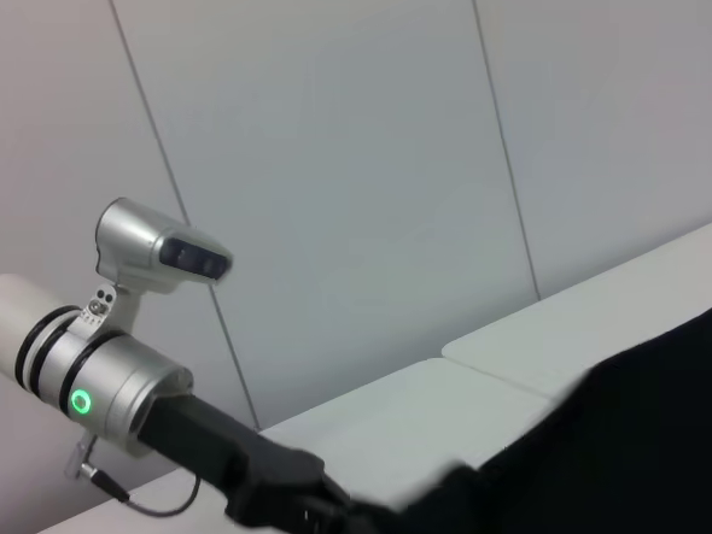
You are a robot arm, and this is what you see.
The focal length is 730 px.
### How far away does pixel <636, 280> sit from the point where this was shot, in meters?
0.884 m, roughly.

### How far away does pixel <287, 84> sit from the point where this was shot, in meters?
0.783 m, roughly.

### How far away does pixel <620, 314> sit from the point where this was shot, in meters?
0.799 m, roughly.

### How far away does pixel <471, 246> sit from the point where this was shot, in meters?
0.897 m, roughly.

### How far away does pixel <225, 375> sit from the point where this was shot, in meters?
0.815 m, roughly.

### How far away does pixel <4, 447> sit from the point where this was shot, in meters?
0.729 m, roughly.

